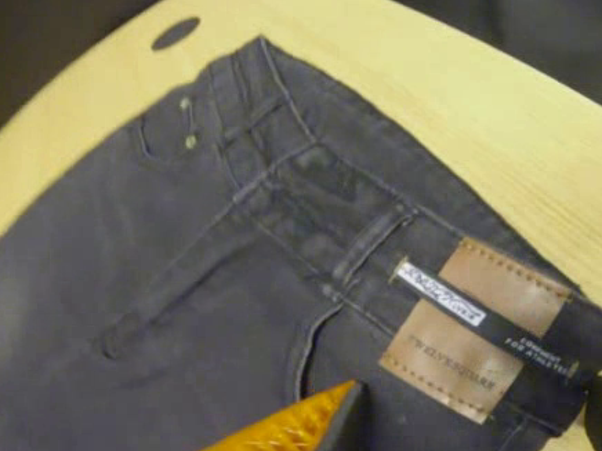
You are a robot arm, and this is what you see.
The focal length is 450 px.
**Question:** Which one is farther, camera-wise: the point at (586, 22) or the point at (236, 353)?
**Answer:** The point at (586, 22).

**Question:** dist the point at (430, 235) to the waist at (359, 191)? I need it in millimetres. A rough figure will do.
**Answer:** My estimate is 40 mm.

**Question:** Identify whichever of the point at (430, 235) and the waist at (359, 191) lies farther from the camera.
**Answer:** The waist at (359, 191) lies farther out.

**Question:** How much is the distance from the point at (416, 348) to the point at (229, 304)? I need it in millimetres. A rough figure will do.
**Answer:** 80 mm

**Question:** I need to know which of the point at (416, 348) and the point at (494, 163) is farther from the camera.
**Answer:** The point at (494, 163), by depth.

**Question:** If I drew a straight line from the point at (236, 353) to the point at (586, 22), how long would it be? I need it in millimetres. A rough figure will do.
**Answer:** ~879 mm

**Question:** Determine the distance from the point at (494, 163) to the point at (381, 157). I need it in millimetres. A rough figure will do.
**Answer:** About 50 mm apart.

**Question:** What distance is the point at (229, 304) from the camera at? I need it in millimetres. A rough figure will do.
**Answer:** Estimated at 180 mm.

